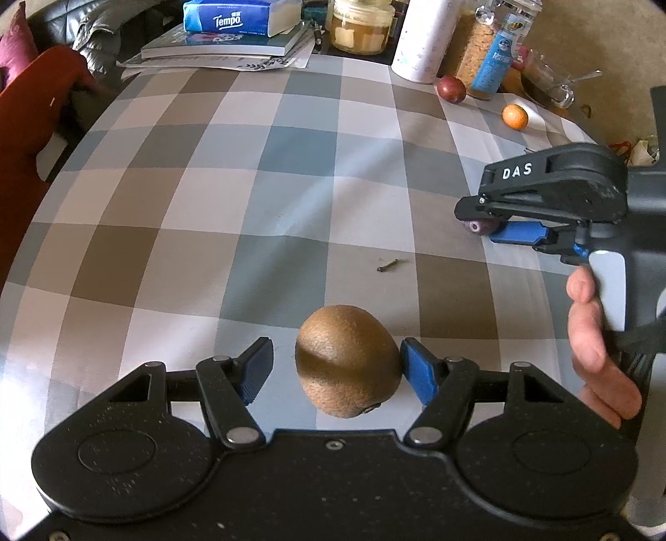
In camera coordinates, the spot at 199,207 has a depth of 9 inches.
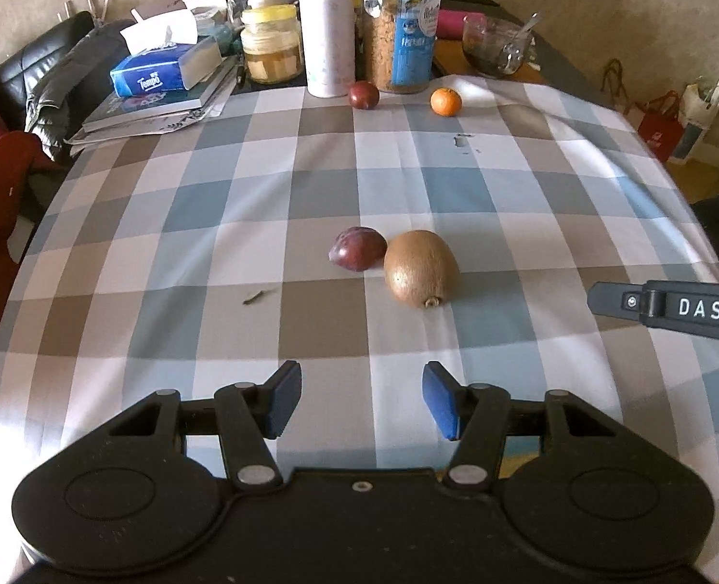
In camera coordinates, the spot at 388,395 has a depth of 9 inches.
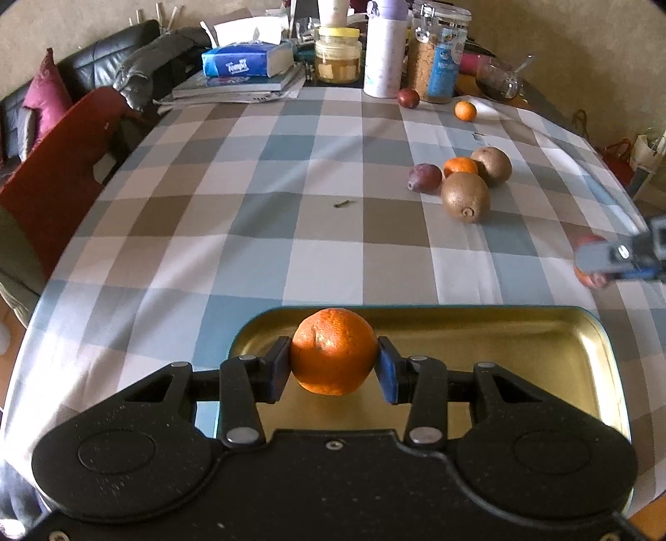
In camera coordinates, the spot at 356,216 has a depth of 12 inches.
